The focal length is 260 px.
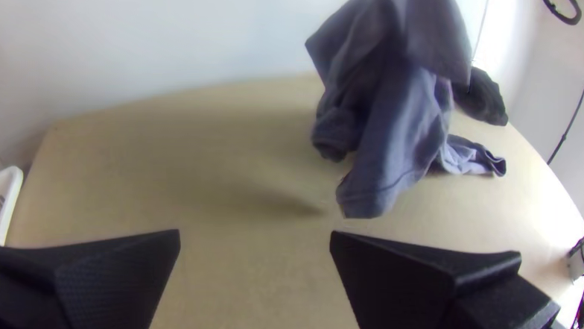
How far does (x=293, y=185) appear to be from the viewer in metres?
0.320

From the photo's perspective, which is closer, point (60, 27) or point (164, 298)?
point (164, 298)

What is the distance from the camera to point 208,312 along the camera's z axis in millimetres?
195

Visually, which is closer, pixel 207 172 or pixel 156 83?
pixel 207 172

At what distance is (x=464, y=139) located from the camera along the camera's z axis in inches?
15.78

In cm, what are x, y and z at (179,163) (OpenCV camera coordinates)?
(-15.2, -0.2, 32.5)

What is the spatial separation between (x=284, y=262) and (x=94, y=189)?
267mm

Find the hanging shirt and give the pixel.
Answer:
(392,130)

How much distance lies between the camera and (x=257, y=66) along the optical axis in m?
0.613

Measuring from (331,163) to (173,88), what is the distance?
1.435 ft

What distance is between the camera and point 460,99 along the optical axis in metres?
0.578

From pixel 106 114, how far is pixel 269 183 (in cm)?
36.3

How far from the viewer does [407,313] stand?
59mm

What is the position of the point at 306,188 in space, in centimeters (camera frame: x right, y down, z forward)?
(1.8, 2.9, 31.9)

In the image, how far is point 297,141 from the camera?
0.385 meters

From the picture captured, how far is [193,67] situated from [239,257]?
479mm

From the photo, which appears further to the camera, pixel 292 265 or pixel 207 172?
pixel 207 172

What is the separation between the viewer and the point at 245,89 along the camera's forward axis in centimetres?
49.2
